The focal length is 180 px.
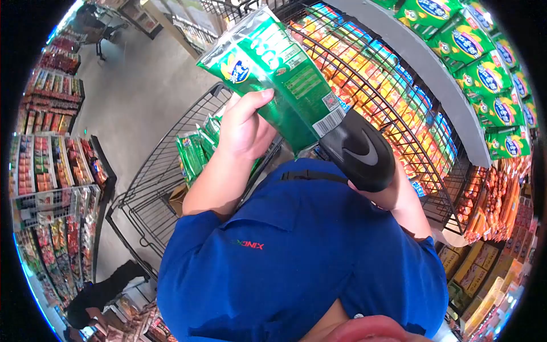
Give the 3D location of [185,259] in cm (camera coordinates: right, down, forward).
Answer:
(-11.0, 9.5, 17.5)

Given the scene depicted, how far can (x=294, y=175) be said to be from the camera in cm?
34.3

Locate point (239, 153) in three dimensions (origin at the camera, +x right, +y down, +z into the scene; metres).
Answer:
(-0.050, -0.037, 0.230)

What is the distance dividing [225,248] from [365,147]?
0.200 meters

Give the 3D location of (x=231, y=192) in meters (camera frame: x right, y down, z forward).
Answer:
(-0.075, 0.019, 0.283)

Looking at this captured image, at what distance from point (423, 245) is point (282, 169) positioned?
330mm

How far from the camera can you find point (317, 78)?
0.574 ft

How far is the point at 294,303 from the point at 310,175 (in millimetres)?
239

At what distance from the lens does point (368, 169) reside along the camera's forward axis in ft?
0.588

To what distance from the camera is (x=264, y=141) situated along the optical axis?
239mm

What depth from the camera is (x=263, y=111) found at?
0.212 meters

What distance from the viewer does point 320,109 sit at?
200mm

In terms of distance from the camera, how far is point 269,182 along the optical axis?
33.9 centimetres

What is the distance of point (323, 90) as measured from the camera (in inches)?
7.28

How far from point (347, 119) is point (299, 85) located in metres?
0.069

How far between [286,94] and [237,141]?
0.267 ft

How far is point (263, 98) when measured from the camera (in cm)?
17.8
